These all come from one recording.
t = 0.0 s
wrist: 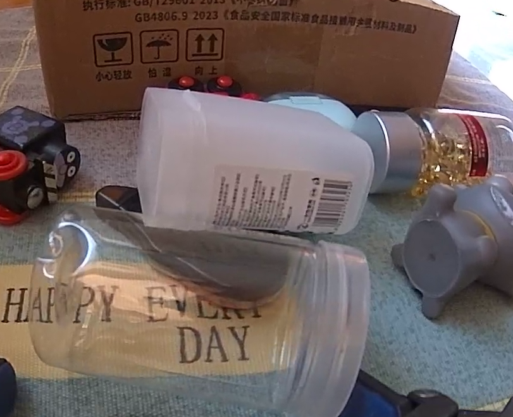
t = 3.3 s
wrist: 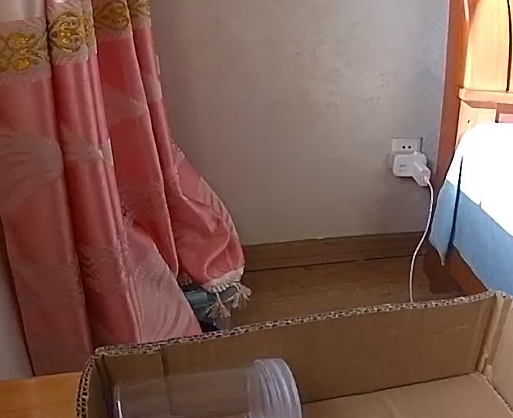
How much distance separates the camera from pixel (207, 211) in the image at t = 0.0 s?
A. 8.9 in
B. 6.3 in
B.
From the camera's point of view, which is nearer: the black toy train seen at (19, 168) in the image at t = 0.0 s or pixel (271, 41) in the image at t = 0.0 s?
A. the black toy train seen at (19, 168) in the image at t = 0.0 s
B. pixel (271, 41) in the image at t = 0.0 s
A.
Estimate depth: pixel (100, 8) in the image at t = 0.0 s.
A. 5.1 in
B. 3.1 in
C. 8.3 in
C.
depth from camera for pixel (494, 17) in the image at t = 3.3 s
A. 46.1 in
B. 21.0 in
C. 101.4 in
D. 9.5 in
A.
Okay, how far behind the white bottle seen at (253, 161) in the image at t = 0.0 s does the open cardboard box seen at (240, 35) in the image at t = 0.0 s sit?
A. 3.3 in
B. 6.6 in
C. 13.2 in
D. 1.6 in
A.
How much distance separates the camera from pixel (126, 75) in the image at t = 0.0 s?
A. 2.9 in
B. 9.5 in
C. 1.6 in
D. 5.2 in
B.
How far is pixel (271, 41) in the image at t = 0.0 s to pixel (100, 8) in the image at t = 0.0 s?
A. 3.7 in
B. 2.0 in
A.
